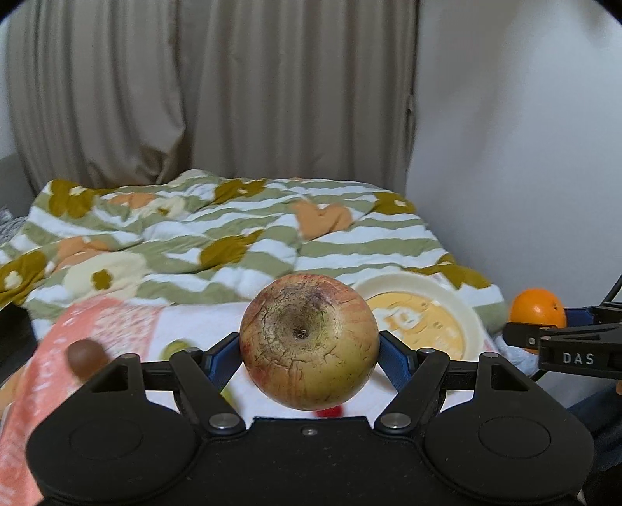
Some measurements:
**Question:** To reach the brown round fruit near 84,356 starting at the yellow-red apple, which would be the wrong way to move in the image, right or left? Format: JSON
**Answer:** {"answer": "right"}

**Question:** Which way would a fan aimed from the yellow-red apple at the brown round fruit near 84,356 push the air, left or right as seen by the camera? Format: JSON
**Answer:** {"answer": "left"}

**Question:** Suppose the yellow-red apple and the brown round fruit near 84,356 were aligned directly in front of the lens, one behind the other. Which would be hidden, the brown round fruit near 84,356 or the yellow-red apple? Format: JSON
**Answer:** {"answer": "the brown round fruit"}

